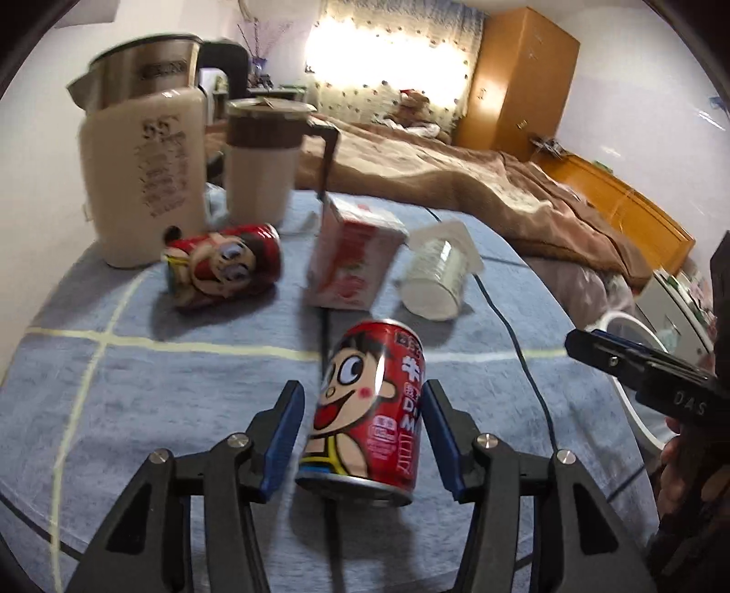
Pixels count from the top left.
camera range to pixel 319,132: 242 millimeters
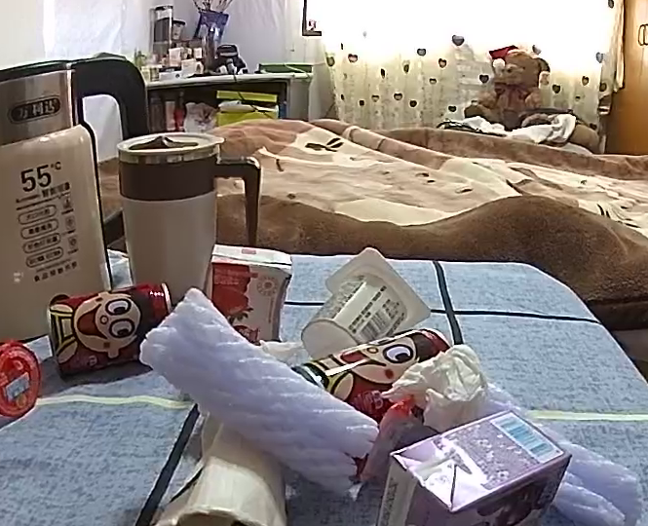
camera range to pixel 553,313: 481 millimeters
